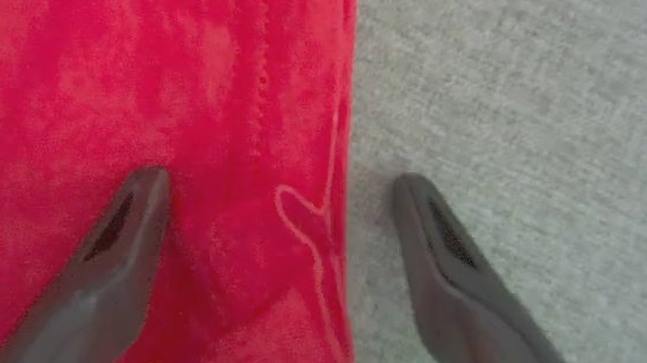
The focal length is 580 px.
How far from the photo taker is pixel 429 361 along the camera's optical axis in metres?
0.103

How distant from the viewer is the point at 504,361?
0.074 m

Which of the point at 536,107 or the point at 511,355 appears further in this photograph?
the point at 536,107

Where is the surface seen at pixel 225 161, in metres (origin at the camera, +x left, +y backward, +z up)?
(0.017, -0.097, 0.003)

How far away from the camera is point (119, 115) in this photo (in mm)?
96

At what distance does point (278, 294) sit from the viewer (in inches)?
3.78

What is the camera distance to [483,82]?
10.4cm

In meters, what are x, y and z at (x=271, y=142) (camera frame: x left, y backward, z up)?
(0.009, -0.097, 0.007)

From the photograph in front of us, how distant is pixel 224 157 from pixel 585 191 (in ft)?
0.209

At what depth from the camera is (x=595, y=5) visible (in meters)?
0.108

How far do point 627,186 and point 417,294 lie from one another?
0.154 feet

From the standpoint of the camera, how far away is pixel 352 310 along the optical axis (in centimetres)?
10.1

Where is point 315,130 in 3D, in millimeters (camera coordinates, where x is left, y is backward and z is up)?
(1, -98, 9)

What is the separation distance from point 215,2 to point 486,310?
0.064 metres

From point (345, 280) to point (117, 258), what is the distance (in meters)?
0.039

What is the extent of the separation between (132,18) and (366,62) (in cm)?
4.1

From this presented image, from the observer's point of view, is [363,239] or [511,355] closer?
[511,355]

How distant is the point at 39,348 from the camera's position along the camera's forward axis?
0.067 meters

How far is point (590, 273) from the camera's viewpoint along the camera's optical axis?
10.8cm
